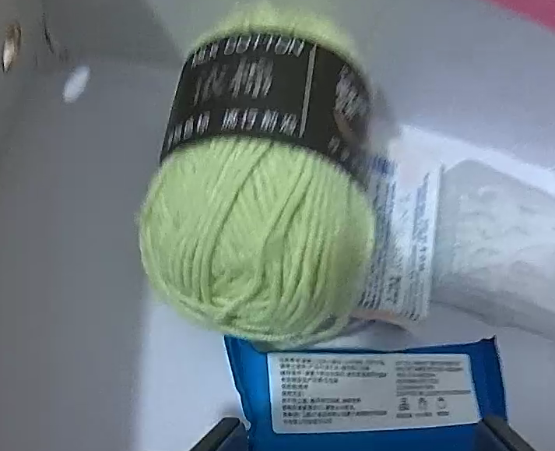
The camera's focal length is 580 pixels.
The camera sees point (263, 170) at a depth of 17 cm.
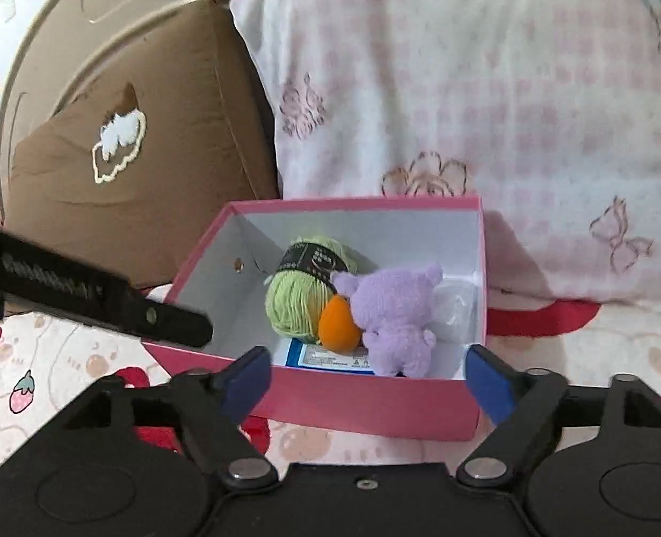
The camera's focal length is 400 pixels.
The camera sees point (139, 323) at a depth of 15 cm.
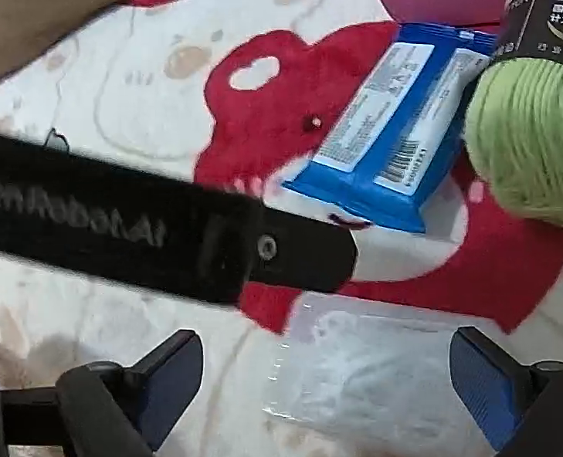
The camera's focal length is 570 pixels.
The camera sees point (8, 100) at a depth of 60 cm.
